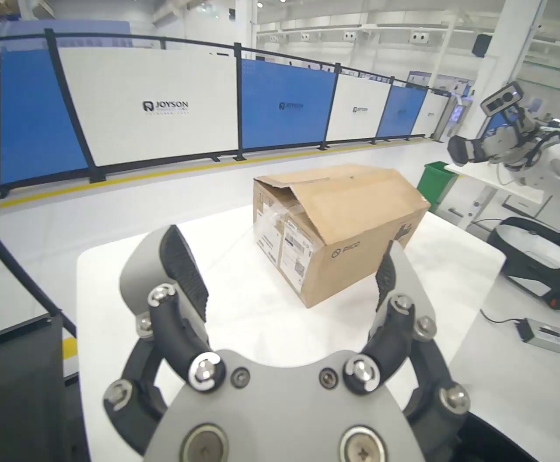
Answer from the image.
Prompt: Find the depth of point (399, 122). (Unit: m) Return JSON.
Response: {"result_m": 3.902}

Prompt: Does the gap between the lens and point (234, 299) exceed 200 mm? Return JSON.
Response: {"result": true}

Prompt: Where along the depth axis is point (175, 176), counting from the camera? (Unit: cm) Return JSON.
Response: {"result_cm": 210.7}

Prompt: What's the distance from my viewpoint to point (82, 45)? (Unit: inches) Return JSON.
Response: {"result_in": 53.9}

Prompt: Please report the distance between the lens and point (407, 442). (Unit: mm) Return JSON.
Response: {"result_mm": 46}

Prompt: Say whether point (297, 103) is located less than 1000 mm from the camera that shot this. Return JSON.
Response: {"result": false}

